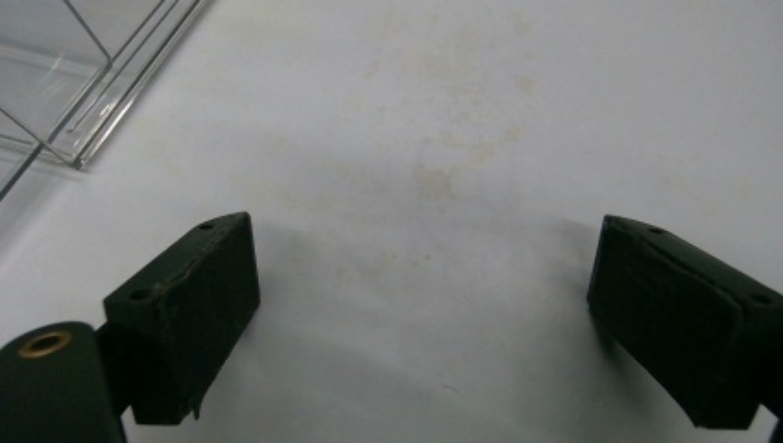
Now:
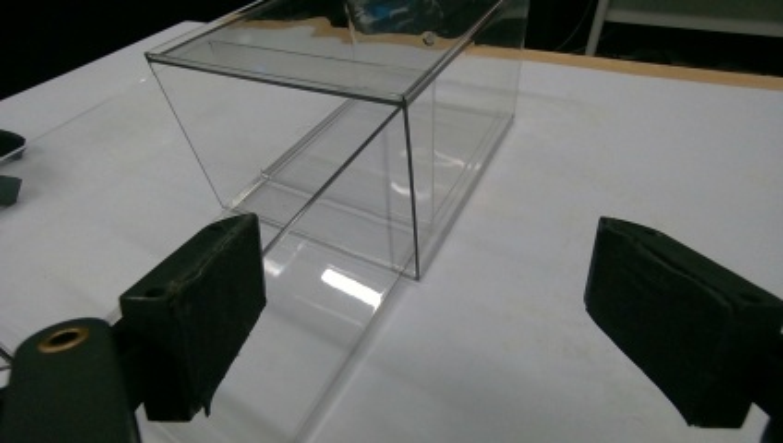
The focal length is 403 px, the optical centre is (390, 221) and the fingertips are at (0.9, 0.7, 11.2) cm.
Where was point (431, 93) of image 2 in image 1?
out of view
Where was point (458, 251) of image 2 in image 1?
[177, 106]
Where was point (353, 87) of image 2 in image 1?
out of view
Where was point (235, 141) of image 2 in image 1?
out of view
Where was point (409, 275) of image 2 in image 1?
[58, 158]
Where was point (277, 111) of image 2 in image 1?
out of view
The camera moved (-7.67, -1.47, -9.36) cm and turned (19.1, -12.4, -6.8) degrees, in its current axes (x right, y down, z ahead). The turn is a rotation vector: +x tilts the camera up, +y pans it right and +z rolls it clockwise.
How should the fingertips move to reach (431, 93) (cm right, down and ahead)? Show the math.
In image 1: out of view, so can't triangulate
Depth ≈ 16.8 cm
Right of the camera = (x - centre x) * depth / focal length = (431 - 390) * 16.8 / 403 = 1.7 cm
Down from the camera = (y - centre y) * depth / focal length = (93 - 221) * 16.8 / 403 = -5.3 cm
From the fingertips = (right, down, depth) - fingertips = (1.7, -5.3, 16.8) - (0.9, 0.7, 11.2) = (0.8, -6.0, 5.6) cm
Would closing now pinch that exact spot? no
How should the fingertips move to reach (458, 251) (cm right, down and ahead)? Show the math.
In image 1: (177, 106)
Lens distortion: small
Without the rotation = (177, 106) rotated by (-19.1, 12.4, 6.8) degrees = (291, 230)
Shift in x = 291 - 458 = -167 px
Pixels from centre = 291 - 390 = -99 px
Depth = (focal length * move right - pixels from centre * move ahead) / shift = (403 * (-7.67) - (-99) * (-9.36)) / (-167) = (-3091.01 - 926.64) / (-167) = -4017.65 / (-167) = 24.1 cm
Right of the camera = (x - centre x) * depth / focal length = (458 - 390) * 24.1 / 403 = 4.1 cm
Down from the camera = (y - centre y) * depth / focal length = (251 - 221) * 24.1 / 403 = 1.8 cm
From the fingertips = (right, down, depth) - fingertips = (4.1, 1.8, 24.1) - (0.9, 0.7, 11.2) = (3.2, 1.1, 12.9) cm
Would closing now pinch that exact spot? no
